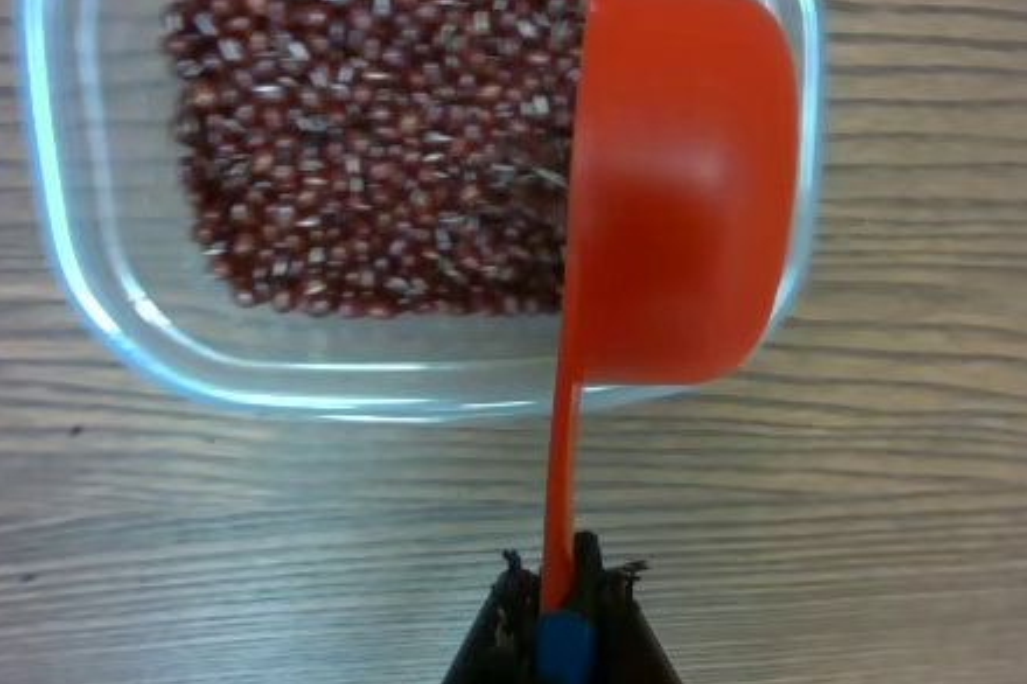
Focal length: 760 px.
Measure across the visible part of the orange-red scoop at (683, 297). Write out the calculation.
Actual span ≈ 2.8 cm
Edge pixels: (566, 289), (774, 304)
Span in the image = √((774 − 566)² + (304 − 289)²) = 209 px
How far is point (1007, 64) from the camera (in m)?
0.241
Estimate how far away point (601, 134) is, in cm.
9.0
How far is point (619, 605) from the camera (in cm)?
8.1
